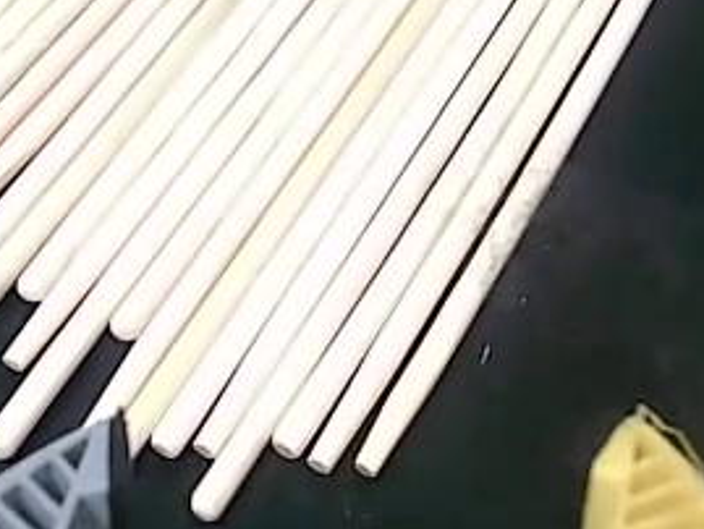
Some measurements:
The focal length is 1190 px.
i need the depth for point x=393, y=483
20.0 cm.
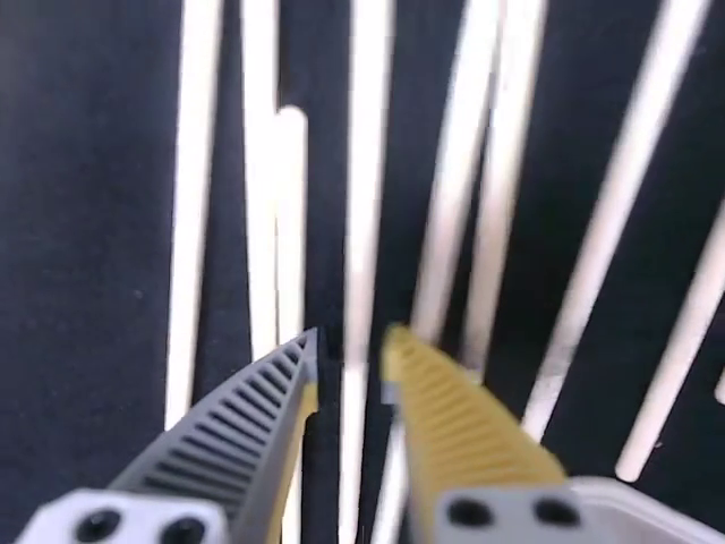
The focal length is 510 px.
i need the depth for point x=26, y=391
13.2 cm.
